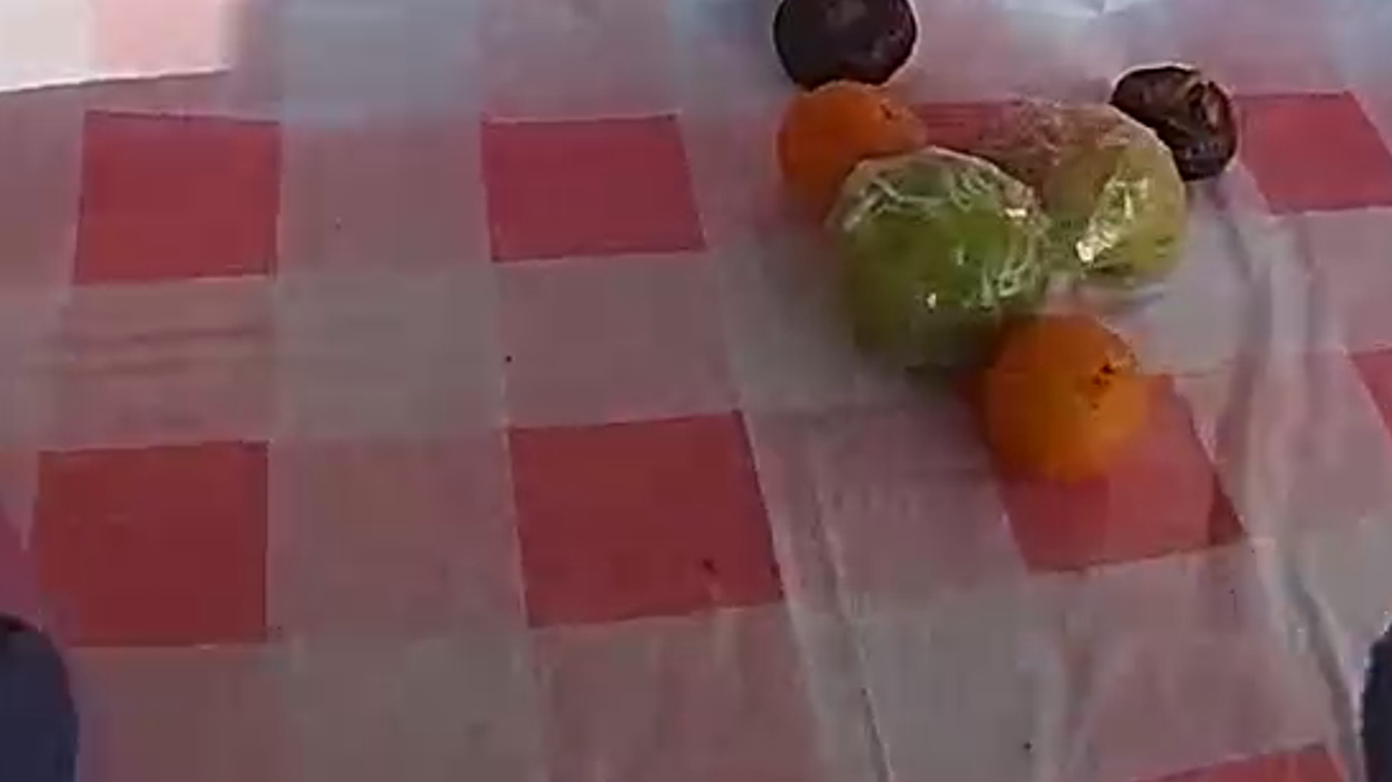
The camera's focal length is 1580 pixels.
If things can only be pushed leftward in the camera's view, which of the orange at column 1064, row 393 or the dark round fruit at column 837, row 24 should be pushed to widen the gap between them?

The dark round fruit

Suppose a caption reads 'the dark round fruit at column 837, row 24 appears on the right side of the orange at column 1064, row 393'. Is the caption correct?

No

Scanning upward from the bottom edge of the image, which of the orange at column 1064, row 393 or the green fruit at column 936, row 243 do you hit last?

The green fruit

